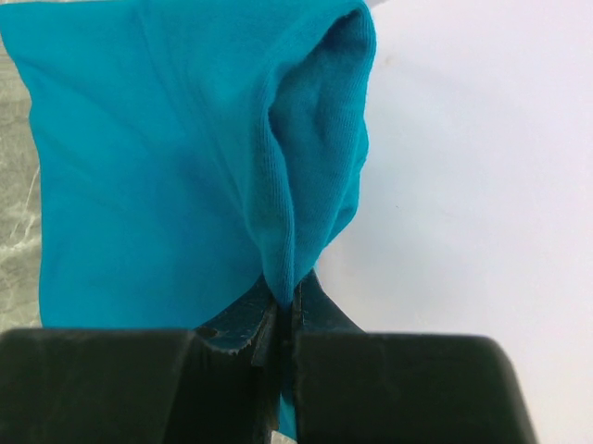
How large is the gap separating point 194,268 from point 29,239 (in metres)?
0.141

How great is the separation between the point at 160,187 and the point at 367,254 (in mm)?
289

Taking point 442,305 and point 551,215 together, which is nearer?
point 551,215

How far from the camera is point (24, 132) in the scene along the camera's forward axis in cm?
25.0

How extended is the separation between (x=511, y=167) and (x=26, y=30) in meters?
0.361

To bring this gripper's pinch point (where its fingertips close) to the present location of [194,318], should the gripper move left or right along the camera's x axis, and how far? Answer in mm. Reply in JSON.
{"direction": "left", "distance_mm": 55}

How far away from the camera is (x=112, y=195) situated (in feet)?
0.692

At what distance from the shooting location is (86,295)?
22.4cm

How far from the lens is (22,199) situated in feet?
0.819

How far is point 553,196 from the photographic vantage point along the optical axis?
302 millimetres

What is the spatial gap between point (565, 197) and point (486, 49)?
0.148 m

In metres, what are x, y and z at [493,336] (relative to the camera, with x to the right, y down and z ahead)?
(0.182, 0.112, 0.346)

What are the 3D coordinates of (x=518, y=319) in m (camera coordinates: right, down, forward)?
(0.196, 0.091, 0.330)

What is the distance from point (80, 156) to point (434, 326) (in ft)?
1.168

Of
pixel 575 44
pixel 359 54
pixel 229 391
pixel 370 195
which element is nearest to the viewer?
pixel 229 391

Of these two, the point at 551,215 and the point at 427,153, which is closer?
the point at 551,215

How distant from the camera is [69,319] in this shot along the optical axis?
0.227m

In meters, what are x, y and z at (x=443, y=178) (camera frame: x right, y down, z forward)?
(0.141, -0.042, 0.366)

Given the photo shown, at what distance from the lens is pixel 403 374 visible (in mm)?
31

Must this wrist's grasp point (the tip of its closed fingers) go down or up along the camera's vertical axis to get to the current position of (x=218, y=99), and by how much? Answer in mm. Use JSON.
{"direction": "up", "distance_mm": 63}

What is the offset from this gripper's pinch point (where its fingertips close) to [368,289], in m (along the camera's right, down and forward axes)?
(0.084, 0.066, 0.293)

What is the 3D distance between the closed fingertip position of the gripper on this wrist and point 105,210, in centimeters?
13.1

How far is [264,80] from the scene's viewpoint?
0.350ft

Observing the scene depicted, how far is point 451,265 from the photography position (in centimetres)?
36.8

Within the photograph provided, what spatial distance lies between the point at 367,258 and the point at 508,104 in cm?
21.8

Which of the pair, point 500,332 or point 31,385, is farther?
point 500,332

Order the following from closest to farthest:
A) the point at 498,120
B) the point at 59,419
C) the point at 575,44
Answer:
the point at 59,419 < the point at 575,44 < the point at 498,120
